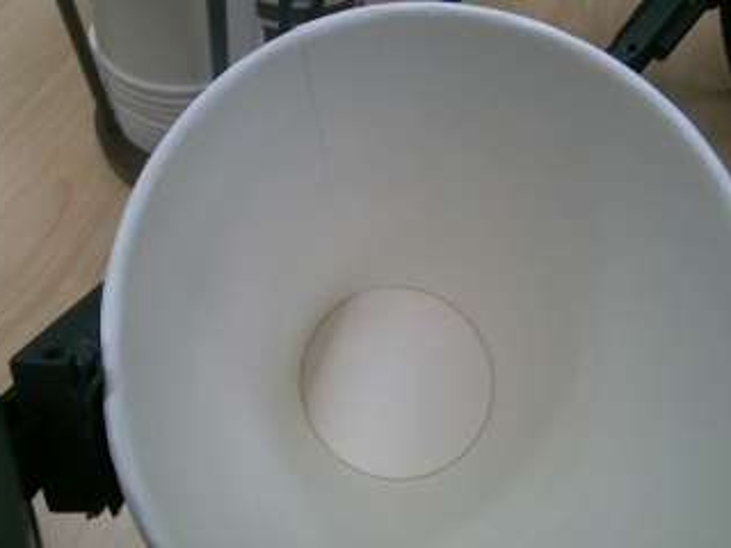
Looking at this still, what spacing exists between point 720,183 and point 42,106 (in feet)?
0.987

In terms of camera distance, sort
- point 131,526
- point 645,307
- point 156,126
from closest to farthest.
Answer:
point 645,307 < point 131,526 < point 156,126

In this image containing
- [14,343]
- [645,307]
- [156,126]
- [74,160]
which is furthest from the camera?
[74,160]

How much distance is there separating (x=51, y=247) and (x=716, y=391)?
24.7 cm

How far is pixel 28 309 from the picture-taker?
206mm

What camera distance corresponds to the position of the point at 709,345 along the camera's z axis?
73 millimetres

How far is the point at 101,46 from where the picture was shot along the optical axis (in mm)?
199

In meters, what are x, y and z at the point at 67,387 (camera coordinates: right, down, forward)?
(-0.038, 0.014, 0.061)

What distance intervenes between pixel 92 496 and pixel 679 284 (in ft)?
0.297

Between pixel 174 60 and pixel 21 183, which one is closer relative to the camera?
pixel 174 60

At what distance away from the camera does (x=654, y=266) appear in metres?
0.081

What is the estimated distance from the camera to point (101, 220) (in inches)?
9.14

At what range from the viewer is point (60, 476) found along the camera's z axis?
6.4 cm

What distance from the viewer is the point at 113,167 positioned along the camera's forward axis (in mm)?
242

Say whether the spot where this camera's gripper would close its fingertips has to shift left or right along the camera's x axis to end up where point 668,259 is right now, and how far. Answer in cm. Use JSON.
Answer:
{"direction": "right", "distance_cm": 4.3}

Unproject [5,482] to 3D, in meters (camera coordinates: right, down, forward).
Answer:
(-0.037, 0.022, 0.049)

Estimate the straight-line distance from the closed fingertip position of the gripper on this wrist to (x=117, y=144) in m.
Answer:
0.193

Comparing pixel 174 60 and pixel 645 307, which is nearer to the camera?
pixel 645 307

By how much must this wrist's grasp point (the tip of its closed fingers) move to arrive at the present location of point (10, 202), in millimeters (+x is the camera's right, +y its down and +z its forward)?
(-174, -42, 114)

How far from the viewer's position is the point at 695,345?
7.5 centimetres

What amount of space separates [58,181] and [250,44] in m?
0.118

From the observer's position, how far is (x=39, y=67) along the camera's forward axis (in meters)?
0.270

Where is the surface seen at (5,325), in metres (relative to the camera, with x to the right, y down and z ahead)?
(-0.152, 0.022, 0.201)

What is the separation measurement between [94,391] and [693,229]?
0.288ft

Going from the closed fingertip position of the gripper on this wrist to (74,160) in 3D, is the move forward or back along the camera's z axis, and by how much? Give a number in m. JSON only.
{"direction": "forward", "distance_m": 0.131}

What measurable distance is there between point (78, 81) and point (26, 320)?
145 millimetres

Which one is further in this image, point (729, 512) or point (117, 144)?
point (117, 144)
